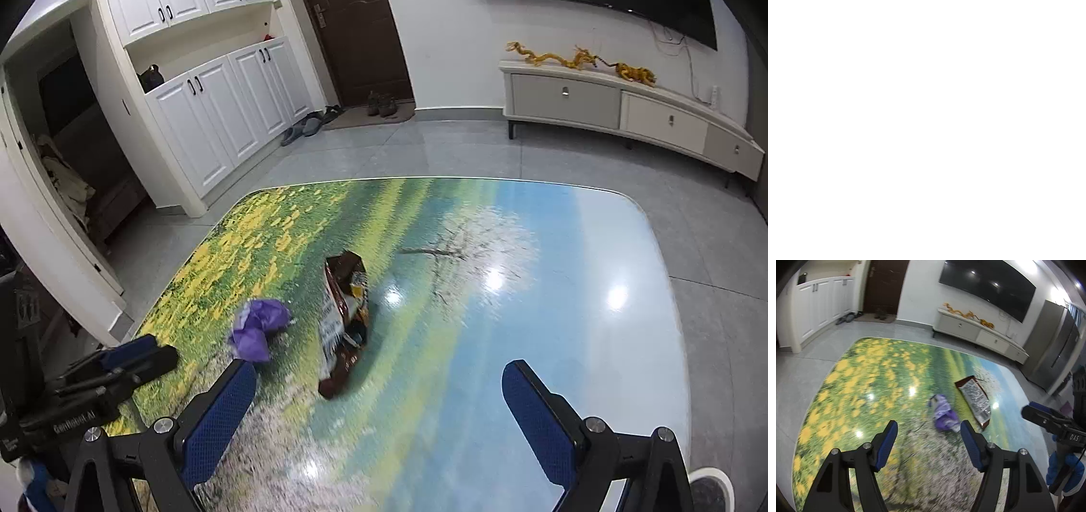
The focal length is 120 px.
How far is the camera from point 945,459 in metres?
0.147

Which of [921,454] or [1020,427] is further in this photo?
[1020,427]

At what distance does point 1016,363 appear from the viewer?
1930mm

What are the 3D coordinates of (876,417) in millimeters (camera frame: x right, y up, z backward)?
(-80, -41, -165)

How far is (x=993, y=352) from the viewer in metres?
1.953

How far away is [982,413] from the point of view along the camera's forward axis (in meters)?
0.197

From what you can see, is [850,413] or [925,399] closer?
[850,413]

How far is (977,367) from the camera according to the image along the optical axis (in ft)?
1.112

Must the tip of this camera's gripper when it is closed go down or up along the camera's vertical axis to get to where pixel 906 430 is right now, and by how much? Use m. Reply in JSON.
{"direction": "down", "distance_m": 0.023}

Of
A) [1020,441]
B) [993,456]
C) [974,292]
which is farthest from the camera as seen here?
[974,292]

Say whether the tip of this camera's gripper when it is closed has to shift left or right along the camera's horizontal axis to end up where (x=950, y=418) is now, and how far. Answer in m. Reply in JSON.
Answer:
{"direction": "right", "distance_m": 0.029}

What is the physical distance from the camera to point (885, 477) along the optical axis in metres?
0.111

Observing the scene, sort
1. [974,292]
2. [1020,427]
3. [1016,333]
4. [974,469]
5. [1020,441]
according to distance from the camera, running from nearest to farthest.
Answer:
1. [974,469]
2. [1020,441]
3. [1020,427]
4. [974,292]
5. [1016,333]

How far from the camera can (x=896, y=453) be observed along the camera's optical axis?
13.9 centimetres

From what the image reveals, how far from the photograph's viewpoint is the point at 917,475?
4.93 inches

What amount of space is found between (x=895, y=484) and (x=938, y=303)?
1.928 meters

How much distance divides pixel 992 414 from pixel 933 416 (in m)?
0.135

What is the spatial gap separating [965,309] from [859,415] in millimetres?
1922

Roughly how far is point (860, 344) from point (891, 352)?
0.103 m

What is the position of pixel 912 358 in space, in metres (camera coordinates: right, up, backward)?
(-0.043, 0.078, -0.284)

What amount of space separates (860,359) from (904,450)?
22.0cm

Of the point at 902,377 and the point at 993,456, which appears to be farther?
the point at 902,377

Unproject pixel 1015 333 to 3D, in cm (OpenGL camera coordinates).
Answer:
(158.8, 105.7, -157.9)

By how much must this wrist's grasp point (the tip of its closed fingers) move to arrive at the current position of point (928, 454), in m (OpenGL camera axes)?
(-0.001, -0.054, -0.017)

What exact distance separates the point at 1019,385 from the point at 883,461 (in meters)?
0.475

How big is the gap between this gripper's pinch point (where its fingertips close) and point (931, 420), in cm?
5.8

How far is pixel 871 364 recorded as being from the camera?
23.8cm
